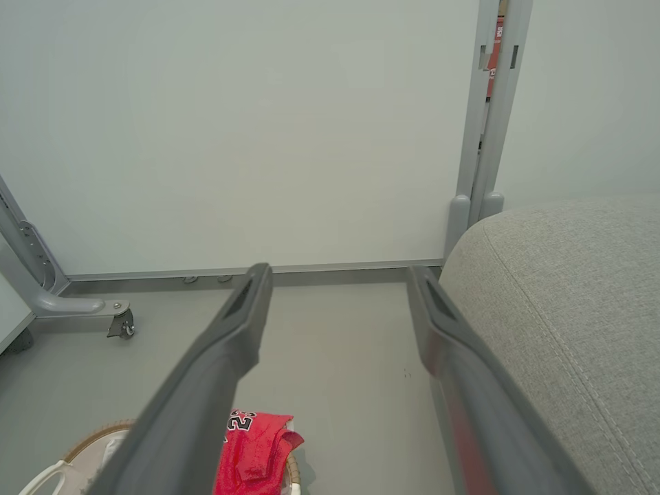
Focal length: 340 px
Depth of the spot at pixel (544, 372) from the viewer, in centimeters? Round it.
roughly 26 centimeters
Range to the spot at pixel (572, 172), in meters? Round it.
roughly 0.67 meters
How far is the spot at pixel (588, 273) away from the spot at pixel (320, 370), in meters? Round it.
roughly 0.48 meters
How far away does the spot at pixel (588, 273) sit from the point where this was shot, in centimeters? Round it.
roughly 30 centimeters
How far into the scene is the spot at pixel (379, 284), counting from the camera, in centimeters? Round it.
roughly 83 centimeters
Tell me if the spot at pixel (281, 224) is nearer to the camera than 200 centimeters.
yes
